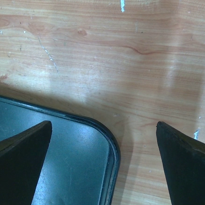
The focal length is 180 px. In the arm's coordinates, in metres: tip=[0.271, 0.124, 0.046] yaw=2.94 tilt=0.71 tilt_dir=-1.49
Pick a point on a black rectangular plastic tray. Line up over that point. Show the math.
Black rectangular plastic tray: pixel (71, 154)
Spot straight below the gripper: (112, 115)
Offset right in the picture ≈ -0.047 m
Offset up in the picture ≈ -0.049 m
Picture right, in the arm's axes = (cos(yaw), sin(yaw)) = (cos(2.94), sin(2.94)) = (-0.980, 0.200)
Picture up, in the arm's axes = (-sin(yaw), cos(yaw)) = (-0.200, -0.980)
Move = offset right · picture right + offset up · picture up = -0.047 · (-0.980, 0.200) + (-0.049) · (-0.200, -0.980) = (0.056, 0.039) m
Goal = tip + move = (0.271, 0.124) + (0.056, 0.039) = (0.327, 0.163) m
Length of the move = √(0.056² + 0.039²) = 0.068 m
Lined up before the move (within 0.02 m)? 0.068 ≥ 0.02, so no
